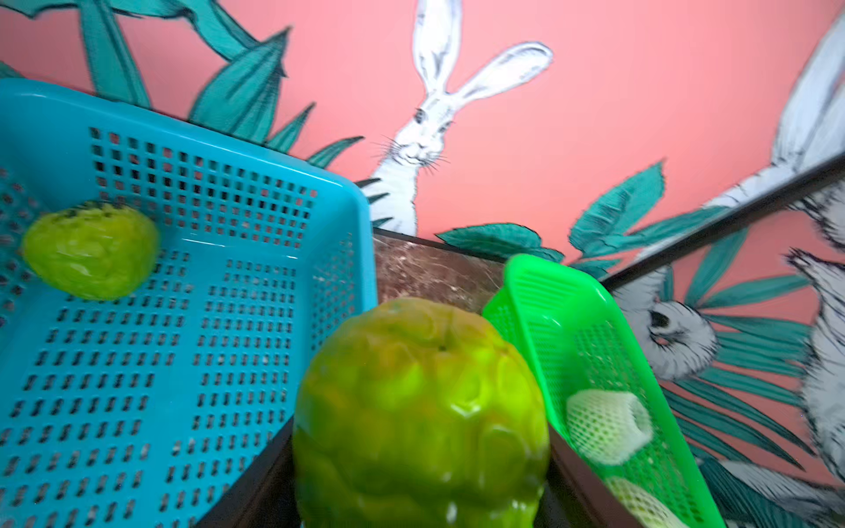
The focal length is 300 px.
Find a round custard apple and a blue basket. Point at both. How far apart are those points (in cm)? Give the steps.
Round custard apple: at (420, 433), depth ≈ 5.9 cm
Blue basket: at (151, 383), depth ≈ 23.2 cm
Offset across the image ≈ 21.6 cm
Depth offset = 23.2 - 5.9 = 17.3 cm
Straight-line distance = sqrt(offset across the image^2 + depth offset^2) = sqrt(21.6^2 + 17.3^2) = 27.7 cm
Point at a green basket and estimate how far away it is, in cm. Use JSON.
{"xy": [552, 310], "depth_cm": 53.0}
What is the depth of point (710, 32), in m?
0.317
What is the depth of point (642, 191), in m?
0.513
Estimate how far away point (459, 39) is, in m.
0.277
